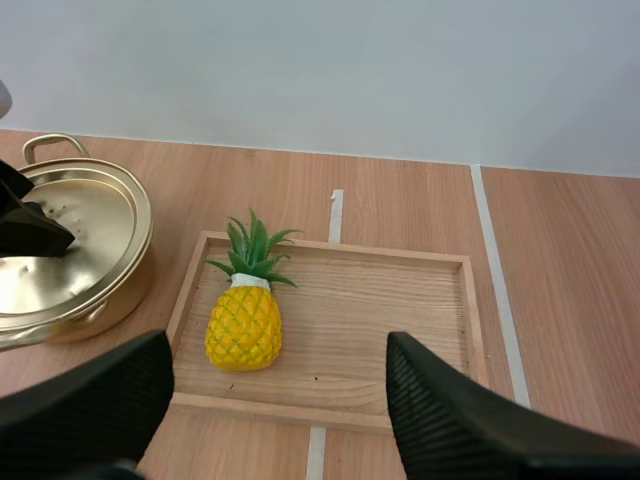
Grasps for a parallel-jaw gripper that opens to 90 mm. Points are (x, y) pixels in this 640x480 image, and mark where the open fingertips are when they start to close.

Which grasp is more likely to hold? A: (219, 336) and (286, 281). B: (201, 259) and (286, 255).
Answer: B

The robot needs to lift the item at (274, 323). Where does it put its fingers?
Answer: [[210, 307], [290, 308]]

